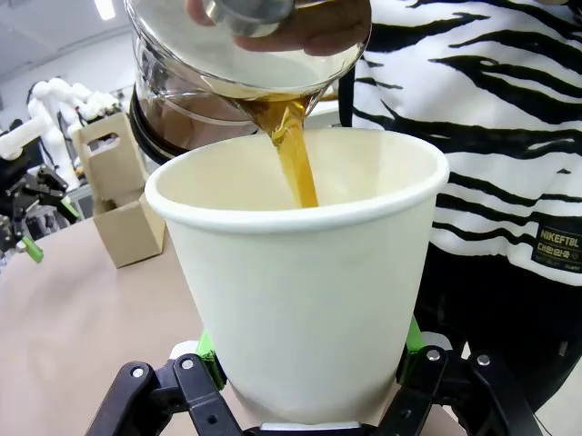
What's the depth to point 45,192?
around 381 mm
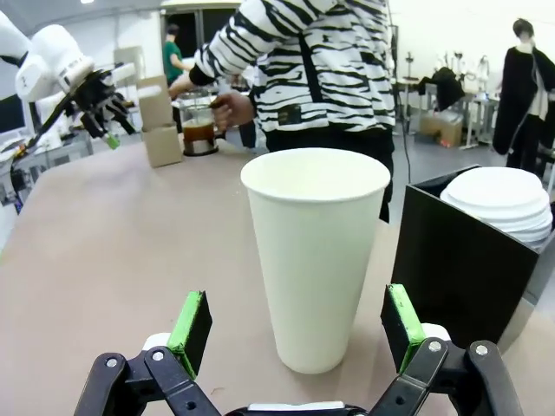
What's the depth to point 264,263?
around 198 mm
